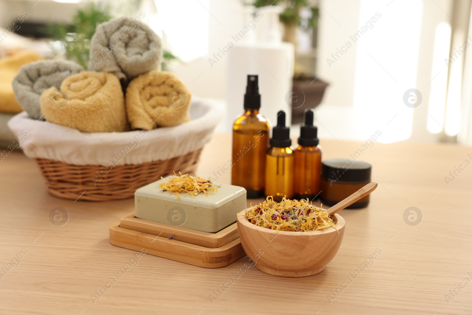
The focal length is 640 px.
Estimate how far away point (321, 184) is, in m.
0.813
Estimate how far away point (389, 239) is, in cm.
72.4
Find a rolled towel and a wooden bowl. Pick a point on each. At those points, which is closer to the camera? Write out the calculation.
Rolled towel: at (87, 103), depth ~ 76.6 cm
Wooden bowl: at (290, 248), depth ~ 61.4 cm
Depths: 61.4 < 76.6
Closer: wooden bowl
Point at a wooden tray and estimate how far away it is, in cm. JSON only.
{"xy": [176, 245], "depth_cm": 66.5}
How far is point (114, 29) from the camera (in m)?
0.798
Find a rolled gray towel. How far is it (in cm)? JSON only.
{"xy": [125, 48], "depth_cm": 80.4}
